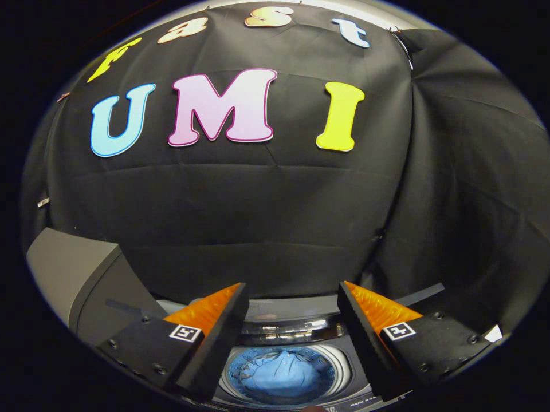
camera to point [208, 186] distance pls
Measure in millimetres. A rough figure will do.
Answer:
around 554 millimeters
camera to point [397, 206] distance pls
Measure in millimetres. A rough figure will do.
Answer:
around 661 millimeters
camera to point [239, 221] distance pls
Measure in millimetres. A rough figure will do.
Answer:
around 612 millimeters
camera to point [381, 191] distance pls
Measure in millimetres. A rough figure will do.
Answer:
around 648 millimeters
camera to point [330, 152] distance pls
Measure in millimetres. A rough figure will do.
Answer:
around 558 millimeters
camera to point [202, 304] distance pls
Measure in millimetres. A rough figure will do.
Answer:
around 103 millimeters
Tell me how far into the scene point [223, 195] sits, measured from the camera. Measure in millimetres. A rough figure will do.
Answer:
around 572 millimeters
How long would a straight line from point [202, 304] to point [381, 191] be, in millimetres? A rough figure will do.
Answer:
around 738 millimeters
